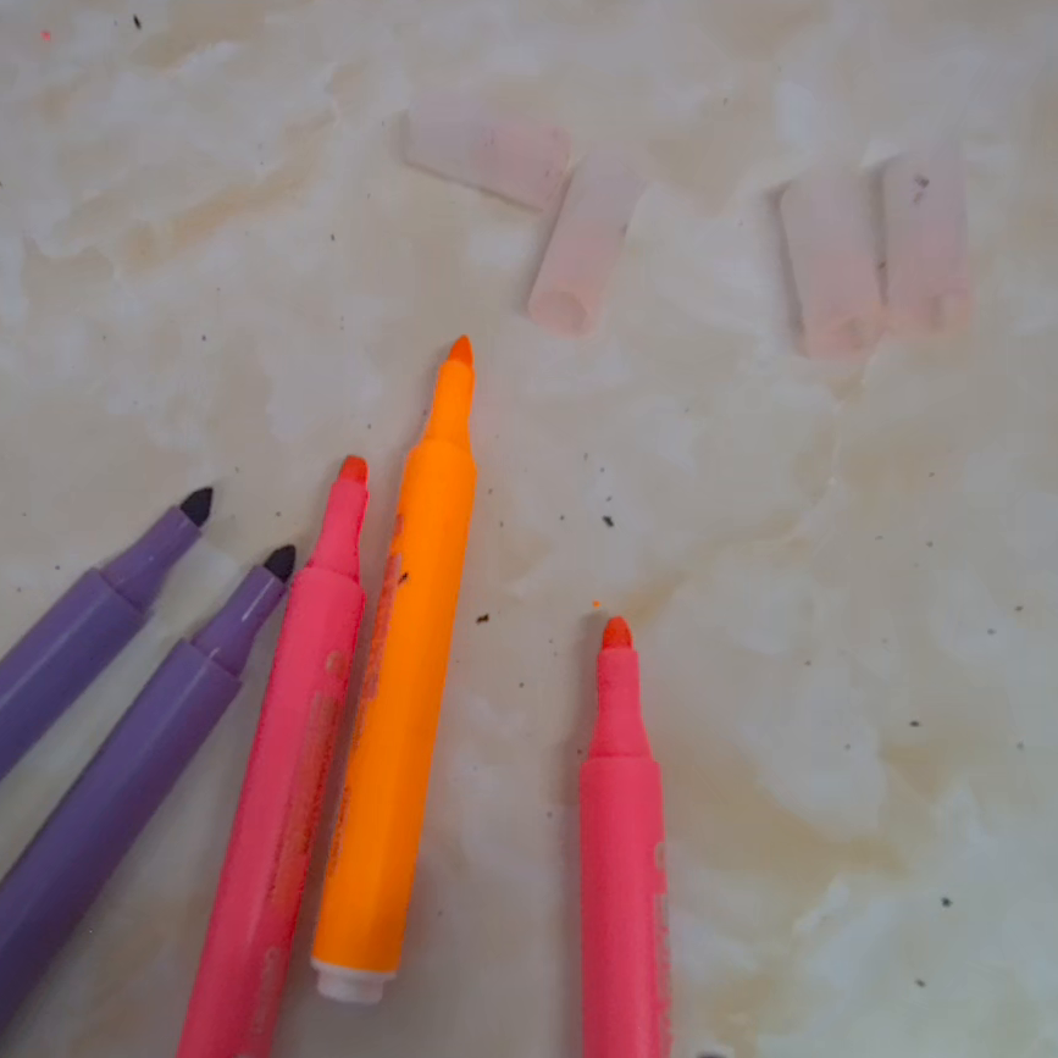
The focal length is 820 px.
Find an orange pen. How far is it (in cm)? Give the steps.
Position in the image: (398, 715)
Edges: (348, 1001), (461, 339)
Size in the image = √((461 − 348)² + (1001 − 339)²) = 672 px
True size ≈ 12.2 cm
Distance from the camera = focal length × true size ÷ size in the image = 820 × 12.2 ÷ 672 = 14.9 cm
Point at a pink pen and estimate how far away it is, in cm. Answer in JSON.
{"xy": [276, 782], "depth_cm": 14.8}
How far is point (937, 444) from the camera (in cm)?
17.0
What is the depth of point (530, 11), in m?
0.206
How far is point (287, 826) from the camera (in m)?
0.147
